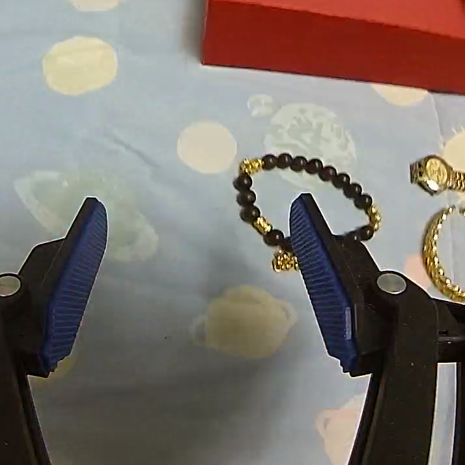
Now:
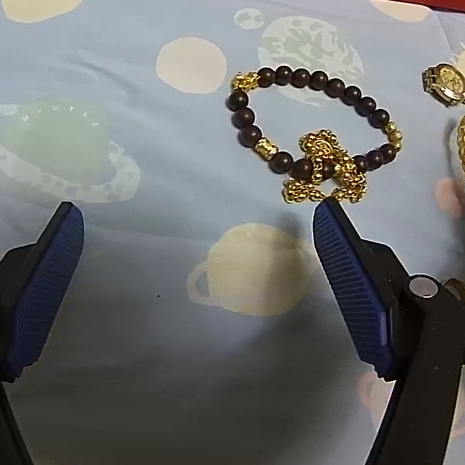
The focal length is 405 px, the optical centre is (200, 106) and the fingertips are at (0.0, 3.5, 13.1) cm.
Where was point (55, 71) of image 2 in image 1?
[88, 143]
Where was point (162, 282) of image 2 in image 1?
[170, 327]
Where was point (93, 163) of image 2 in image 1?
[120, 228]
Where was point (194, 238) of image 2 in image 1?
[198, 294]
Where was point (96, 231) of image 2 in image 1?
[119, 283]
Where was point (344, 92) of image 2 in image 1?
[335, 178]
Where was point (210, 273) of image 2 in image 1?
[207, 323]
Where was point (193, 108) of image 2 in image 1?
[205, 186]
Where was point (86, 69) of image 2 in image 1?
[116, 144]
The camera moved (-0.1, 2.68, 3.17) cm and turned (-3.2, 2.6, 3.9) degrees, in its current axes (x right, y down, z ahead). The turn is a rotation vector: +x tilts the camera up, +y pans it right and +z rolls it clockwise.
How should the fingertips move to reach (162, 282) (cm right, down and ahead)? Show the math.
Same point in image 1: (170, 327)
Lens distortion: too large to triangulate
Estimated depth: about 12.1 cm
Right of the camera: about -1.2 cm
Down from the camera: about 5.7 cm
From the fingertips = (right, down, depth) - fingertips = (-1.2, 5.7, 12.1) - (0.0, 3.5, 13.1) = (-1.2, 2.2, -1.0) cm
Between the fingers? no
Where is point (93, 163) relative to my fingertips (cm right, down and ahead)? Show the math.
Same point in image 1: (120, 228)
Lens distortion: too large to triangulate
Estimated depth: about 14.3 cm
Right of the camera: about -3.9 cm
Down from the camera: about 2.1 cm
From the fingertips = (right, down, depth) - fingertips = (-3.9, 2.1, 14.3) - (0.0, 3.5, 13.1) = (-3.9, -1.4, 1.2) cm
Between the fingers? no
